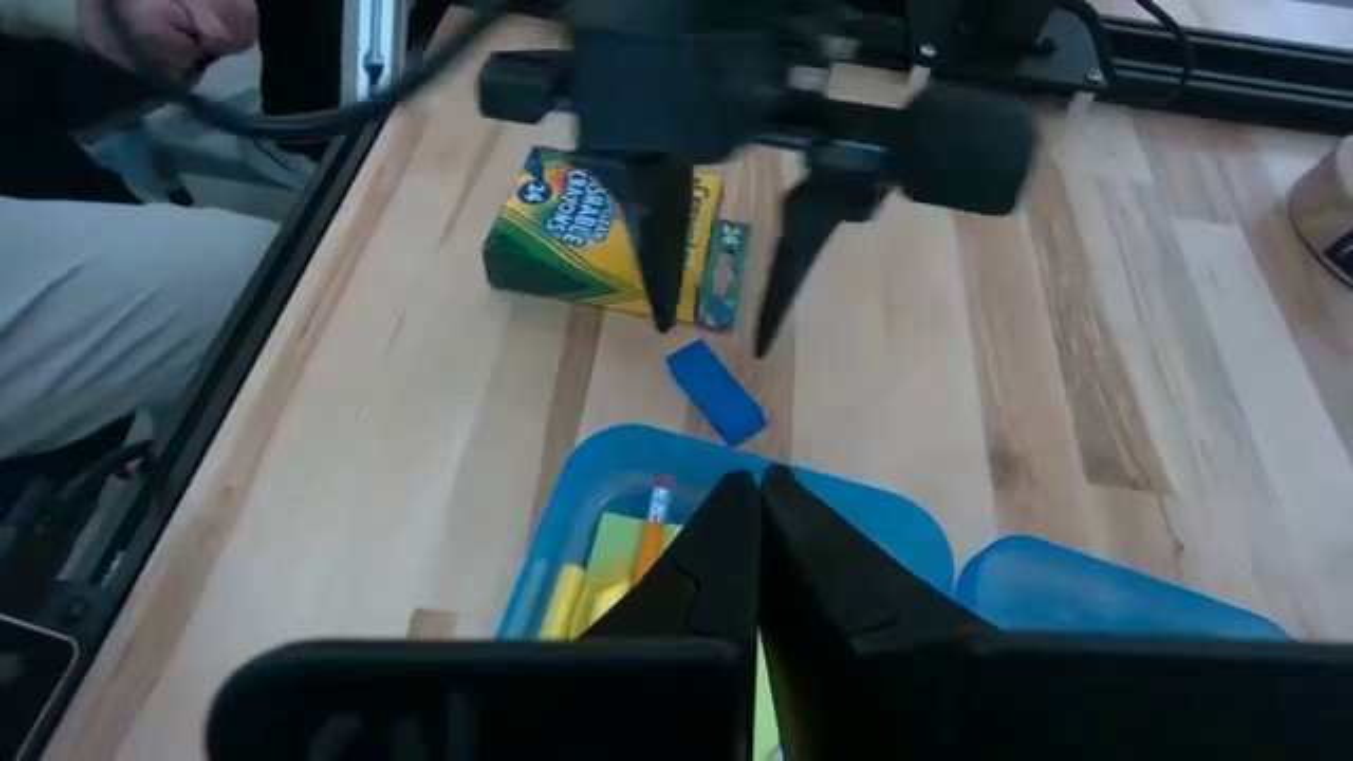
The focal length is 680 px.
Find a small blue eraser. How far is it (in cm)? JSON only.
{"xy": [707, 381], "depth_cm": 30.5}
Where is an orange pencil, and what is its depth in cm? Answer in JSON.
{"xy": [645, 537], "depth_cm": 25.4}
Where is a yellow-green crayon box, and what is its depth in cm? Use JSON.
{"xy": [557, 246], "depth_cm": 30.5}
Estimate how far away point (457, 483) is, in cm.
27.0
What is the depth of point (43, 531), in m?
0.21
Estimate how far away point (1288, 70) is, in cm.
46.7
